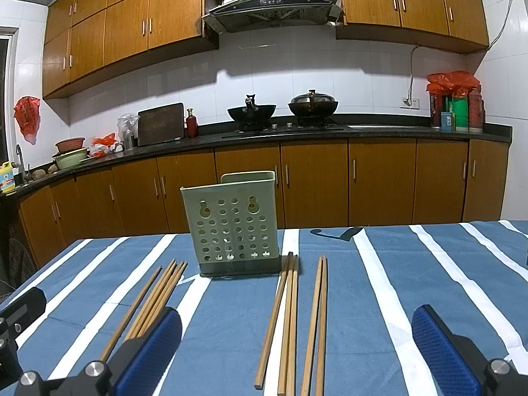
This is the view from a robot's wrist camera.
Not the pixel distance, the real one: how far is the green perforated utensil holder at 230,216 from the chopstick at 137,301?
Best guess: 0.18 m.

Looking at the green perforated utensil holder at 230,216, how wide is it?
0.12 m or so.

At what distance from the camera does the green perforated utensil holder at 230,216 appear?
It's about 0.37 m away.

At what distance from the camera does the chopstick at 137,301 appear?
Depth: 0.34 m.

